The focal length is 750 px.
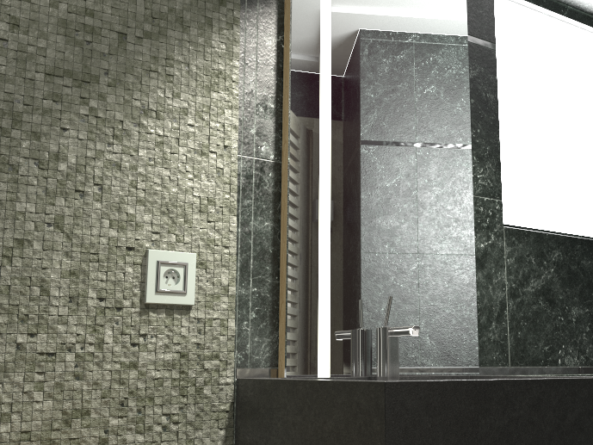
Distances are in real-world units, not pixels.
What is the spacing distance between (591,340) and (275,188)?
1.36 meters

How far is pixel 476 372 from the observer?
7.42 ft

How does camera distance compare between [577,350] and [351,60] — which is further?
[577,350]

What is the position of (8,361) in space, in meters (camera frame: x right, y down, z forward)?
(-0.61, 0.29, 1.65)

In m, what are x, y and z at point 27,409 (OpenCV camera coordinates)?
(-0.57, 0.40, 1.66)

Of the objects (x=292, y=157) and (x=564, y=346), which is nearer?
(x=292, y=157)

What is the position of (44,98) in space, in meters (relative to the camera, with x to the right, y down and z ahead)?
(-0.57, -0.28, 1.78)

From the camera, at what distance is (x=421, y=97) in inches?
91.4

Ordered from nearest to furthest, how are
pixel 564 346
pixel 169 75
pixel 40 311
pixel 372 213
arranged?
pixel 40 311 → pixel 169 75 → pixel 372 213 → pixel 564 346

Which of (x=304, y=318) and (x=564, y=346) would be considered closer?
(x=304, y=318)

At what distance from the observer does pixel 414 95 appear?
231cm

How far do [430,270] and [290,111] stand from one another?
635 millimetres

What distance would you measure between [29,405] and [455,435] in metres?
0.90

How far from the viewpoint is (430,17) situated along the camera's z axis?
7.87 ft

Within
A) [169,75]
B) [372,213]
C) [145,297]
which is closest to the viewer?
[145,297]

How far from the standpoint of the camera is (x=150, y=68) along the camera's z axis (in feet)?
6.31

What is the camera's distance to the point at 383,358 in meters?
2.01

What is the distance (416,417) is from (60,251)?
878mm

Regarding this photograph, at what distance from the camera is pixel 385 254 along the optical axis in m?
2.15

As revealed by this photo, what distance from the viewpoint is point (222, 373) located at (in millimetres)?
1891

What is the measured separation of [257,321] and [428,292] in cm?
55

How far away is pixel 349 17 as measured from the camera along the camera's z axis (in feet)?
7.30

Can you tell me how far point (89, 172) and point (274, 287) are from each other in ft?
1.80
